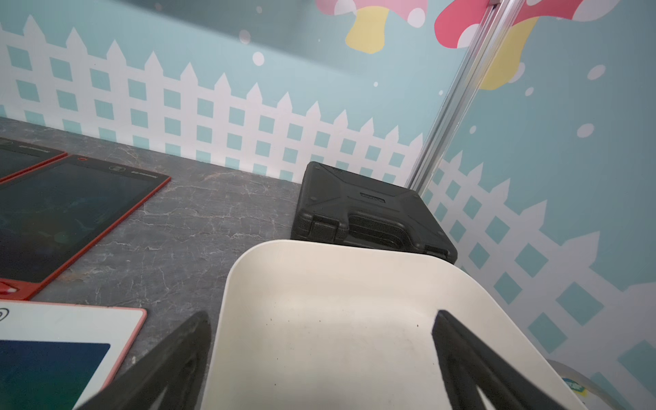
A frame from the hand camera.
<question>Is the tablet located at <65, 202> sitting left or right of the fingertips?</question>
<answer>That's left.</answer>
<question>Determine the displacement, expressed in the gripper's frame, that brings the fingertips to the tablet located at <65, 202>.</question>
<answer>It's 12.3 inches left, 1.6 inches down and 7.1 inches forward.</answer>
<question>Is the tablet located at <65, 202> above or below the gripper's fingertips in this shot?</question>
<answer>In the shot, the tablet located at <65, 202> is above the gripper's fingertips.</answer>
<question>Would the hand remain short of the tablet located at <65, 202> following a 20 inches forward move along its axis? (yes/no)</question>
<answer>No.</answer>
